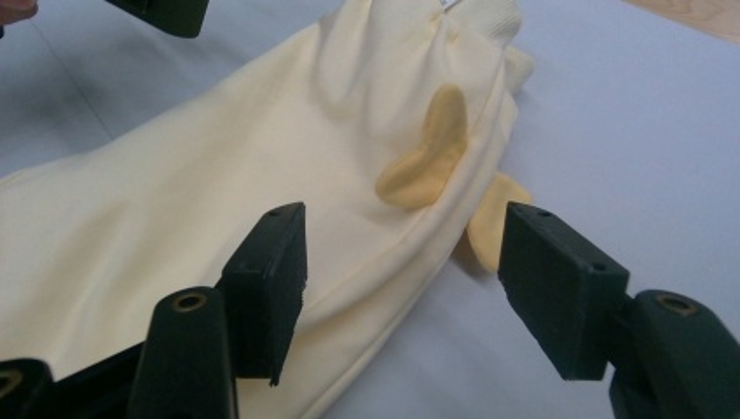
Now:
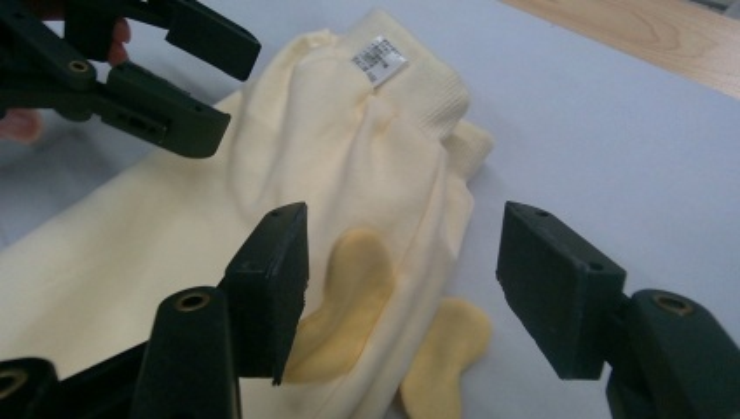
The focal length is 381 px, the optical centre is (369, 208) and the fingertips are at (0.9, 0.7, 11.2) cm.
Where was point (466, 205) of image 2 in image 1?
[513, 112]
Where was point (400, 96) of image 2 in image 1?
[467, 15]
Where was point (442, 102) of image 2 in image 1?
[501, 19]
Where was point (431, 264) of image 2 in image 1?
[491, 138]
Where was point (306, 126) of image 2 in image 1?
[390, 33]
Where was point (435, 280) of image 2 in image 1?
[493, 153]
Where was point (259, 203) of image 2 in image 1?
[347, 97]
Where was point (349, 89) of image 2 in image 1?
[425, 8]
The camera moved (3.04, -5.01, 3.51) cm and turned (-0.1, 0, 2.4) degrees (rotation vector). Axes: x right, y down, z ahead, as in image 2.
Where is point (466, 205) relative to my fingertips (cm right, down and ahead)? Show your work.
Same point in image 1: (513, 112)
Lens distortion: small
With the camera's turn undone = (513, 112) rotated by (0.1, 0, -2.4) degrees = (509, 105)
Parallax in y = 105 - 205 = -100 px
Pixels from centre = 105 - 208 = -103 px
Depth = (focal length * move down - pixels from centre * move ahead) / parallax = (381 * (-5.01) - (-103) * 3.51) / (-100) = (-1908.81 - (-361.53)) / (-100) = -1547.28 / (-100) = 15.5 cm
Right of the camera = (x - centre x) * depth / focal length = (466 - 369) * 15.5 / 381 = 3.9 cm
Down from the camera = (y - centre y) * depth / focal length = (205 - 208) * 15.5 / 381 = -0.1 cm
Offset = (right, down, depth) - fingertips = (3.9, -0.1, 15.5) - (0.9, 0.7, 11.2) = (3.0, -0.8, 4.3) cm
Would the fingertips close on that exact spot? no
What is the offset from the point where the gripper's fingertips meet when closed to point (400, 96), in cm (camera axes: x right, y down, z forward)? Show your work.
Same point in image 1: (467, 15)
Lens distortion: small
With the camera's turn undone = (467, 15) rotated by (0.1, 0, -2.4) degrees = (459, 10)
Parallax in y = 10 - 96 = -86 px
Pixels from centre = 10 - 208 = -198 px
Depth = (focal length * move down - pixels from centre * move ahead) / parallax = (381 * (-5.01) - (-198) * 3.51) / (-86) = (-1908.81 - (-694.98)) / (-86) = -1213.83 / (-86) = 14.1 cm
Right of the camera = (x - centre x) * depth / focal length = (400 - 369) * 14.1 / 381 = 1.1 cm
Down from the camera = (y - centre y) * depth / focal length = (96 - 208) * 14.1 / 381 = -4.1 cm
Offset = (right, down, depth) - fingertips = (1.1, -4.1, 14.1) - (0.9, 0.7, 11.2) = (0.2, -4.8, 2.9) cm
Would the fingertips close on that exact spot? no
